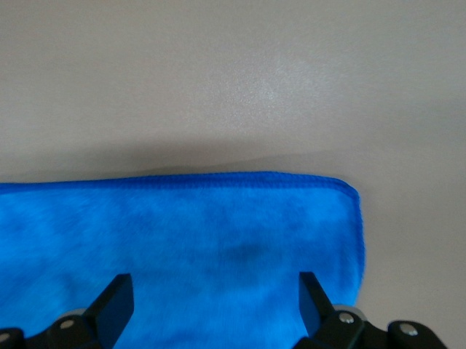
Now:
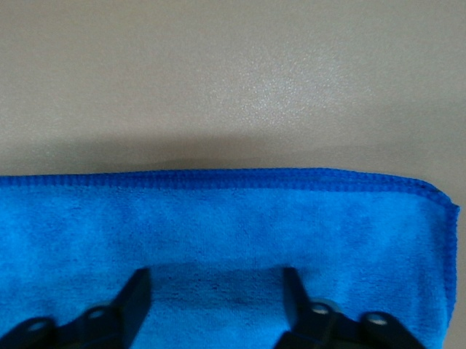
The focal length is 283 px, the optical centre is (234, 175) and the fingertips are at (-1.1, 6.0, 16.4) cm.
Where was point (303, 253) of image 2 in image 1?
[255, 235]
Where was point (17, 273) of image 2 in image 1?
[44, 254]
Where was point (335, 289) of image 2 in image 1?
[281, 262]
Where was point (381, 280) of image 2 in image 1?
[314, 254]
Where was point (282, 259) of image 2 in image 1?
[240, 240]
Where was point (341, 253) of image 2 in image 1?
[283, 234]
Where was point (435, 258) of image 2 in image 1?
[351, 236]
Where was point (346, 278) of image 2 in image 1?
[289, 253]
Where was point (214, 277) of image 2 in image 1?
[190, 254]
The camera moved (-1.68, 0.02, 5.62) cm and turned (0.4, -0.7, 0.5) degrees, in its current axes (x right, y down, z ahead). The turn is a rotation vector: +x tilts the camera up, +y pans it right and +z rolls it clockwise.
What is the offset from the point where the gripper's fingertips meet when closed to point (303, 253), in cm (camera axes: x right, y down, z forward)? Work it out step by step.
Match in image 1: (255, 235)
Lens distortion: small
Without the rotation = (255, 235) rotated by (-0.4, 0.7, -0.5) degrees = (259, 237)
Shift in x = 259 - 303 = -44 px
Pixels from centre = 259 - 234 = 25 px
Depth = (focal length * move right - pixels from centre * move ahead) / shift = (283 * (-1.68) - 25 * 5.62) / (-44) = (-475.44 - 140.5) / (-44) = -615.94 / (-44) = 14.0 cm
Right of the camera = (x - centre x) * depth / focal length = (303 - 234) * 14.0 / 283 = 3.4 cm
Down from the camera = (y - centre y) * depth / focal length = (253 - 175) * 14.0 / 283 = 3.9 cm
From the fingertips = (right, down, depth) - fingertips = (3.4, 3.9, 14.0) - (-1.1, 6.0, 16.4) = (4.5, -2.1, -2.4) cm
Between the fingers? no
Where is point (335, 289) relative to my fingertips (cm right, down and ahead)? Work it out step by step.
Match in image 1: (281, 262)
Lens distortion: small
Without the rotation = (281, 262) rotated by (-0.4, 0.7, -0.5) degrees = (285, 264)
Shift in x = 285 - 335 = -50 px
Pixels from centre = 285 - 234 = 51 px
Depth = (focal length * move right - pixels from centre * move ahead) / shift = (283 * (-1.68) - 51 * 5.62) / (-50) = (-475.44 - 286.62) / (-50) = -762.06 / (-50) = 15.2 cm
Right of the camera = (x - centre x) * depth / focal length = (335 - 234) * 15.2 / 283 = 5.4 cm
Down from the camera = (y - centre y) * depth / focal length = (289 - 175) * 15.2 / 283 = 6.1 cm
From the fingertips = (right, down, depth) - fingertips = (5.4, 6.1, 15.2) - (-1.1, 6.0, 16.4) = (6.5, 0.1, -1.2) cm
Between the fingers? no
